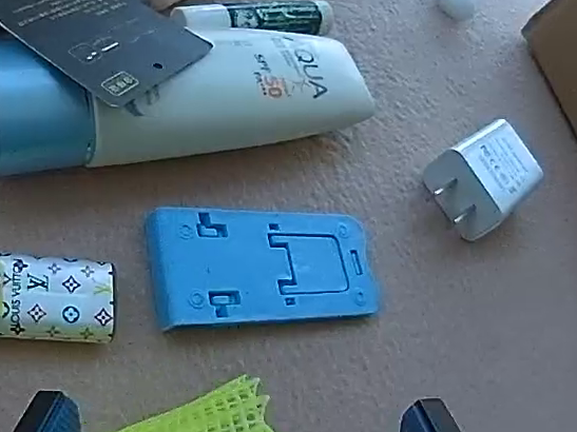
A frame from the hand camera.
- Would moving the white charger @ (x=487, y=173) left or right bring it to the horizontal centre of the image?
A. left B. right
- A
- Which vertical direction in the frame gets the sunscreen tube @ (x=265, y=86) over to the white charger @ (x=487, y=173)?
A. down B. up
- A
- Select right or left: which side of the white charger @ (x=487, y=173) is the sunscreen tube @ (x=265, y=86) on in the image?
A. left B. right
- A
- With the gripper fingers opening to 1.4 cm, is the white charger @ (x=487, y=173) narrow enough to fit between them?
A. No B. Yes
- A
